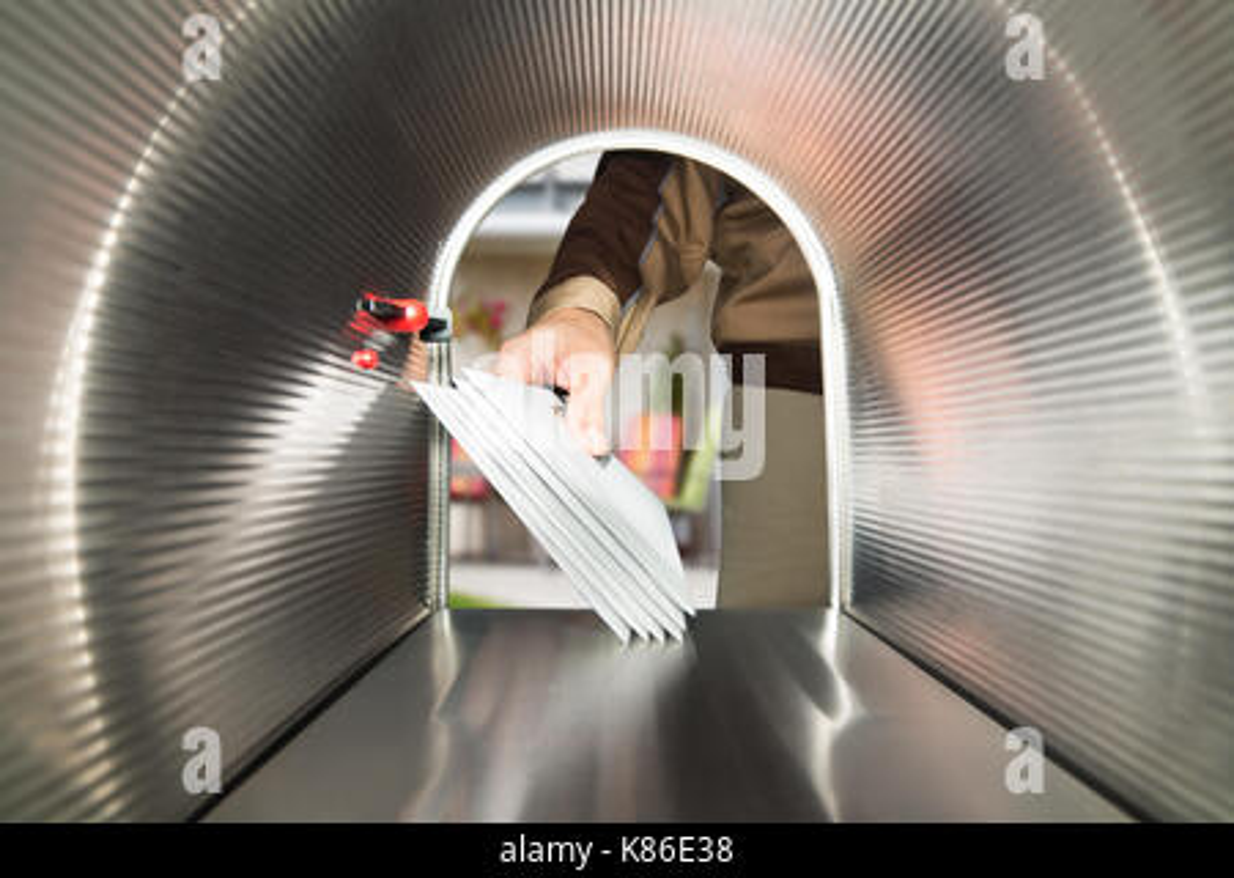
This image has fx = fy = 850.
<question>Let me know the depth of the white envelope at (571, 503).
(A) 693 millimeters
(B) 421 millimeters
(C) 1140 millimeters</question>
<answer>B</answer>
